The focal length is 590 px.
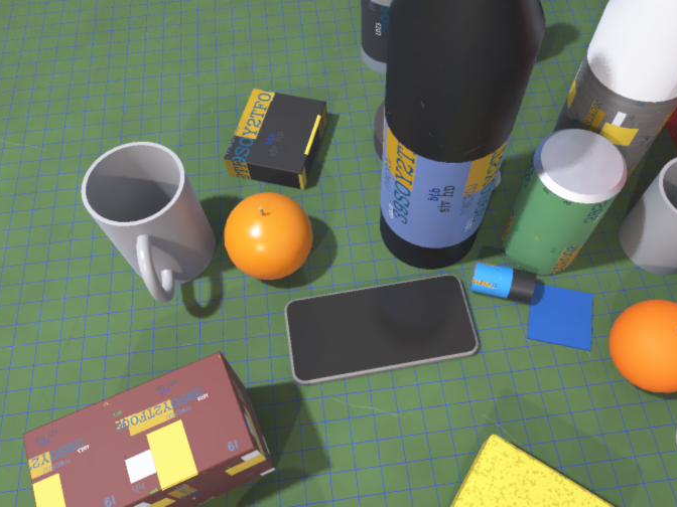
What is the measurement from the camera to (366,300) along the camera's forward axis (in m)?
0.49

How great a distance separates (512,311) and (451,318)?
54mm

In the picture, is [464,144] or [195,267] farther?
[195,267]

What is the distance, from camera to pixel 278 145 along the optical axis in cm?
55.0

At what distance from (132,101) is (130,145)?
0.18 m

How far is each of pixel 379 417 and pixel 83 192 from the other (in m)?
0.28

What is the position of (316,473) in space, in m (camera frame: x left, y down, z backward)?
(0.016, 0.163, -0.440)

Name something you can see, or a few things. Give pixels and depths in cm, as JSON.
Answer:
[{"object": "box", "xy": [277, 139], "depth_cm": 55.4}, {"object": "phone", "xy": [379, 329], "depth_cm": 48.2}, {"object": "battery", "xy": [503, 282], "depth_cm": 47.9}]

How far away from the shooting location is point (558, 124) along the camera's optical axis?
487 mm

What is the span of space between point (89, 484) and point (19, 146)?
379 millimetres

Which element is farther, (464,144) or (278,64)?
(278,64)

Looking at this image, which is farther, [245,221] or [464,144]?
[245,221]

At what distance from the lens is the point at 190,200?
46.0cm

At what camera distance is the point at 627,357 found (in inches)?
16.80

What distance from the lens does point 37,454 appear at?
36.5cm

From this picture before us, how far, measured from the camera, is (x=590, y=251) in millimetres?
516

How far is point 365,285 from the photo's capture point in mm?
510

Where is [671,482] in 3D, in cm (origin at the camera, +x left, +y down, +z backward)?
(-24.5, 16.9, -42.5)
